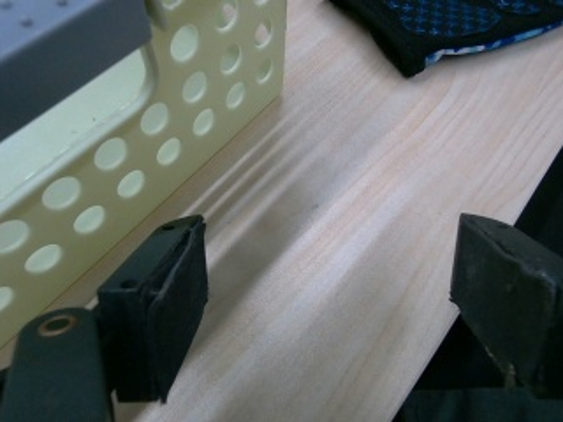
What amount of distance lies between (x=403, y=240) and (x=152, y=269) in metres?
0.089

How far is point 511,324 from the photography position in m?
0.072

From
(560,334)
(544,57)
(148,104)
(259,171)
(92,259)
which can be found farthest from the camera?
(544,57)

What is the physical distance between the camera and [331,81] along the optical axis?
164 millimetres

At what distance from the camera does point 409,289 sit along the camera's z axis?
123 mm

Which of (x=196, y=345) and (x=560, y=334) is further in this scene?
(x=196, y=345)

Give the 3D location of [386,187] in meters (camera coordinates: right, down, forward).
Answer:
(0.039, -0.009, 0.140)

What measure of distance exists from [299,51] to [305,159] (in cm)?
5.8

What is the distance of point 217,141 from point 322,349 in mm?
80

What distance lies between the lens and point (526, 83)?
16.2 cm

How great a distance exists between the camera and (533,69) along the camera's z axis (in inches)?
6.52

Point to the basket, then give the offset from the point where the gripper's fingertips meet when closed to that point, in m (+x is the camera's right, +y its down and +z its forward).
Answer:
(104, 167), offset (-0.061, -0.019, -0.012)

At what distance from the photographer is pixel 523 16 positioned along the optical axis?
6.44 inches

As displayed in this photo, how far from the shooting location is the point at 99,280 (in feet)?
0.411

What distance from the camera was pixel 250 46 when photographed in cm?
12.0

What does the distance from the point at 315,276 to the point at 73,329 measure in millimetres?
77

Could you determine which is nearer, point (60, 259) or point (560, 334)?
point (560, 334)

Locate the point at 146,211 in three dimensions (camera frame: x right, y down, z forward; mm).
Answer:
(-45, 0, 132)
